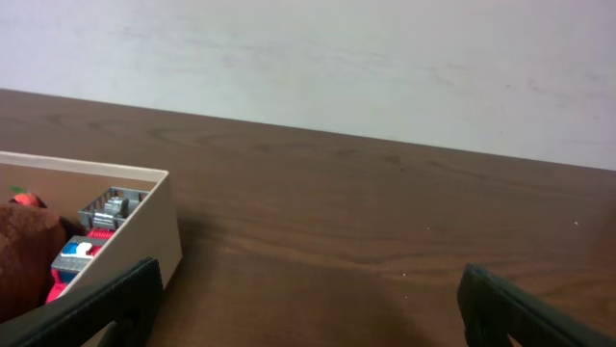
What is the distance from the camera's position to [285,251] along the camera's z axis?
1.095 feet

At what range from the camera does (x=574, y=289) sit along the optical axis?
12.69 inches

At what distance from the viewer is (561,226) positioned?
0.418m

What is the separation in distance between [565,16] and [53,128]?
2.758ft

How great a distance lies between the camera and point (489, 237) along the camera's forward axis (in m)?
0.384

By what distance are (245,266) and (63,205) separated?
175 mm

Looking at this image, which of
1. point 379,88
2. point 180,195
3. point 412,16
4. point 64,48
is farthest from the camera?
point 64,48

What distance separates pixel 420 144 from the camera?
60.2cm

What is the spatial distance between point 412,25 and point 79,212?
0.514 meters

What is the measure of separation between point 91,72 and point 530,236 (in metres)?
0.794

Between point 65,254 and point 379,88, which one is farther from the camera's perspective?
point 379,88

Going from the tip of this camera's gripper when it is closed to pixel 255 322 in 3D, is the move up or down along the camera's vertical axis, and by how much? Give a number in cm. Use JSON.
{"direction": "down", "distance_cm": 9.1}

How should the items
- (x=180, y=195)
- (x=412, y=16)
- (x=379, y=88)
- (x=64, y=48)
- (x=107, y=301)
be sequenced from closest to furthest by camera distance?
(x=107, y=301) → (x=180, y=195) → (x=412, y=16) → (x=379, y=88) → (x=64, y=48)

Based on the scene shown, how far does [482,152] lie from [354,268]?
0.421 m

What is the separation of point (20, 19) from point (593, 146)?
1.082m

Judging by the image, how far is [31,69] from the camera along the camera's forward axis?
2.062ft

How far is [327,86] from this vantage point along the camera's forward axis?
56.9cm

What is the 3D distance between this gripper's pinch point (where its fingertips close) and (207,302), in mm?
213

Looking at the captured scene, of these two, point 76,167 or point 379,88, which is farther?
point 379,88

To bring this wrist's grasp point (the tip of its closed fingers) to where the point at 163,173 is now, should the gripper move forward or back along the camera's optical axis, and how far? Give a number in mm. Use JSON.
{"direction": "forward", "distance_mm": 170}

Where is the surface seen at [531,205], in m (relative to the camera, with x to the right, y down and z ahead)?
(0.332, 0.049, 0.453)

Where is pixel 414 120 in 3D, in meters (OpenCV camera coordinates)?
(0.204, -0.095, 0.581)

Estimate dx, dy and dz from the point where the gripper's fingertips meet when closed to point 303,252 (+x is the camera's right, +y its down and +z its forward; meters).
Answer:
(-0.001, 0.051, 0.240)

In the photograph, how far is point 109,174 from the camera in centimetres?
26.5

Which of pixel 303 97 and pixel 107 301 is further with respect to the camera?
pixel 303 97

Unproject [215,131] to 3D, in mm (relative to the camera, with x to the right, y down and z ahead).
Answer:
(-164, -74, 568)

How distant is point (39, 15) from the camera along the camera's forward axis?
1.878 ft
